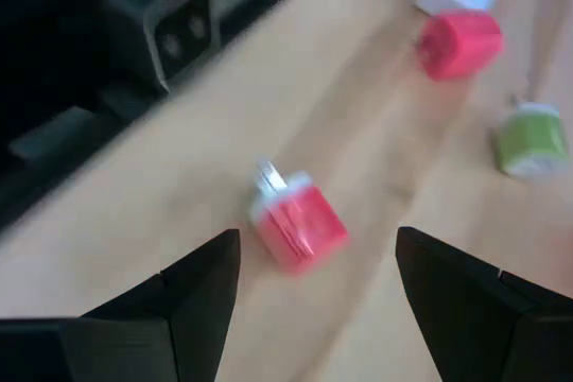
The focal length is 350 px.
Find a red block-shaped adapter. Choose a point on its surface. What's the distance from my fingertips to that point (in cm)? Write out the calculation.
Where the fingertips would meet: at (327, 246), depth ≈ 10.9 cm
Red block-shaped adapter: at (298, 224), depth ≈ 14.1 cm
Ahead = object depth - fingertip depth = 14.1 - 10.9 = 3.2 cm
Right of the fingertips ≈ -0.9 cm
Down from the fingertips ≈ -0.3 cm
Total distance = √(ahead² + right² + down²) = √(3.2² + (-0.9)² + (-0.3)²) = 3.3 cm
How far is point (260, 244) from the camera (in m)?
0.164
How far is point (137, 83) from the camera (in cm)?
18.0
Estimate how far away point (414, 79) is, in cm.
23.0
